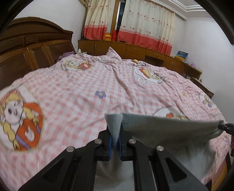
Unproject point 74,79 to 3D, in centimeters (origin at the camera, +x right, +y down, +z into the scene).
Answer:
(-22.0, -12.2, 47.3)

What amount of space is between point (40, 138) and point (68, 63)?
58.5 centimetres

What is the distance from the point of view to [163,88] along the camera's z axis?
575 millimetres

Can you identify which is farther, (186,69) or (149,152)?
(186,69)

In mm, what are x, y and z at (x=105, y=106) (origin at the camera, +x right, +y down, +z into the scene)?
(-30, 25, 378)

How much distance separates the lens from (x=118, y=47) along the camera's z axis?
6.135 ft

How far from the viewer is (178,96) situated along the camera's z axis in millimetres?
530

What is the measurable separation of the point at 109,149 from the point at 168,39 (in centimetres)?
311.5

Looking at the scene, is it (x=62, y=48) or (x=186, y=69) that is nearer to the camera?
(x=62, y=48)

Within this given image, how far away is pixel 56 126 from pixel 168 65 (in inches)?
105.36

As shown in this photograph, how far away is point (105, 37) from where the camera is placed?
1.779 meters

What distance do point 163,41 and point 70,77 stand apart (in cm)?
278.4

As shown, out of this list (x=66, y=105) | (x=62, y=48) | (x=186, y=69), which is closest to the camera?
(x=66, y=105)

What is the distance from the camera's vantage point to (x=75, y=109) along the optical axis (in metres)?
0.332

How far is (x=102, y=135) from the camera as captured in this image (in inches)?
3.40

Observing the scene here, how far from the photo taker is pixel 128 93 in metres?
0.456

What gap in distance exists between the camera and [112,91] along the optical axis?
45.0 cm
